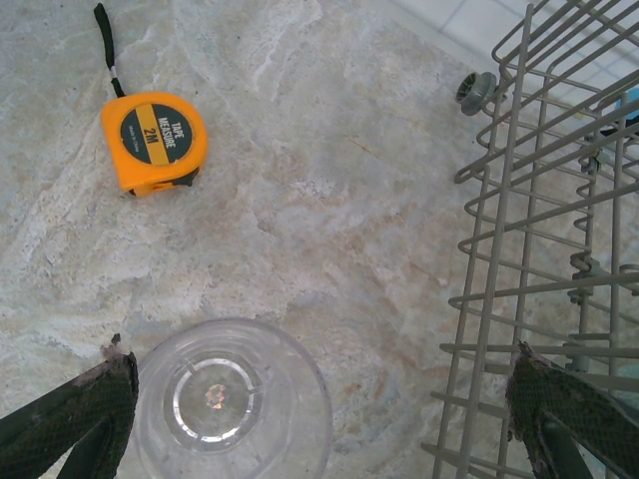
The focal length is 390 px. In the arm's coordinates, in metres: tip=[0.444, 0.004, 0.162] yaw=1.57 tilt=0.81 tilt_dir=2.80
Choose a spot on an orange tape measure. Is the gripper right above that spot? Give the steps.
Orange tape measure: at (152, 141)
Going straight down, the gripper lands at: (236, 361)
Offset right in the picture ≈ -0.059 m
Offset up in the picture ≈ 0.127 m
Picture right, in the arm's axes = (cos(yaw), sin(yaw)) = (cos(1.57), sin(1.57)) = (0.001, 1.000)
Picture up, in the arm's axes = (-sin(yaw), cos(yaw)) = (-1.000, 0.001)
Move = offset right × picture right + offset up × picture up = -0.059 × (0.001, 1.000) + 0.127 × (-1.000, 0.001) = (-0.127, -0.059) m
New position = tip + move = (0.444, 0.004) + (-0.127, -0.059) = (0.317, -0.055) m
Distance to move = √((-0.127)² + (-0.059)²) = 0.140 m
Lined up (within 0.02 m)? 0.140 ≥ 0.02, so no
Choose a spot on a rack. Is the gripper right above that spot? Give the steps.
Rack: at (538, 249)
Going straight down, the gripper lands at: (236, 361)
Offset right in the picture ≈ 0.251 m
Offset up in the picture ≈ 0.089 m
Picture right, in the arm's axes = (cos(yaw), sin(yaw)) = (cos(1.57), sin(1.57)) = (0.001, 1.000)
Picture up, in the arm's axes = (-sin(yaw), cos(yaw)) = (-1.000, 0.001)
Move = offset right × picture right + offset up × picture up = 0.251 × (0.001, 1.000) + 0.089 × (-1.000, 0.001) = (-0.089, 0.251) m
New position = tip + move = (0.444, 0.004) + (-0.089, 0.251) = (0.355, 0.255) m
Distance to move = √((-0.089)² + 0.251²) = 0.266 m
Lined up (within 0.02 m)? 0.266 ≥ 0.02, so no
